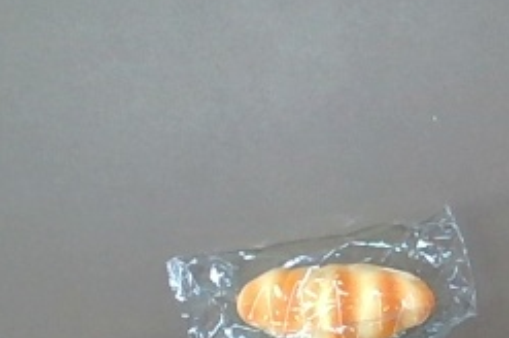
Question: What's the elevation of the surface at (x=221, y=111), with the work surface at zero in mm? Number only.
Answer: 0

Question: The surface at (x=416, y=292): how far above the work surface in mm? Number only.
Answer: 22

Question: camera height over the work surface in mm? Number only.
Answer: 544

